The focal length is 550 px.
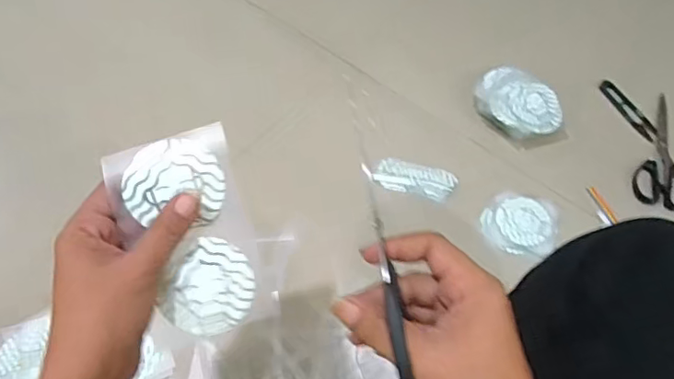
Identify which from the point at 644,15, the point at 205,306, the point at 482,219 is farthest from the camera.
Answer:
the point at 644,15

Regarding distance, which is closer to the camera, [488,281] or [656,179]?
[488,281]

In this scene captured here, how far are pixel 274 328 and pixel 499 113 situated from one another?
0.425m

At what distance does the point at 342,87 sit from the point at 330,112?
46 mm

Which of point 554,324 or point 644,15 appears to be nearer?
point 554,324

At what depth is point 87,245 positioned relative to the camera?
1.168ft

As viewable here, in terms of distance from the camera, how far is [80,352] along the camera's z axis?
32.0 centimetres

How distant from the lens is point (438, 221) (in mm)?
718

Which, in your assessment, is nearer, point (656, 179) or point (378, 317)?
point (378, 317)

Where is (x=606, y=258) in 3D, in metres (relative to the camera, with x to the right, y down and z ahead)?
(0.199, 0.051, 0.404)

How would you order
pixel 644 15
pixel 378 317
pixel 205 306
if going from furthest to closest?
pixel 644 15 > pixel 205 306 > pixel 378 317

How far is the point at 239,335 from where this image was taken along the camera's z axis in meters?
0.636

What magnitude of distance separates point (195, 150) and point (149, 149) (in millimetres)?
32

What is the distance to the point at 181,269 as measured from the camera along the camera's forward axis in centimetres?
38.5

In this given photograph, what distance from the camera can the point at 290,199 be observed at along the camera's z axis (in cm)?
77.2

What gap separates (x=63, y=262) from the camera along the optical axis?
355 millimetres

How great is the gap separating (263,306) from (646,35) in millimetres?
904

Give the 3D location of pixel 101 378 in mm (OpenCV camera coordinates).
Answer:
(-144, 116, 335)

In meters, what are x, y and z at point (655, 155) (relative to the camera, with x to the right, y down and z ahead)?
(0.442, -0.048, 0.761)

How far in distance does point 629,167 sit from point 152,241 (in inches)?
26.26

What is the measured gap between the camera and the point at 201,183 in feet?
1.267

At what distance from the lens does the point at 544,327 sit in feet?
1.388

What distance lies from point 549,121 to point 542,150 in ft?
0.153
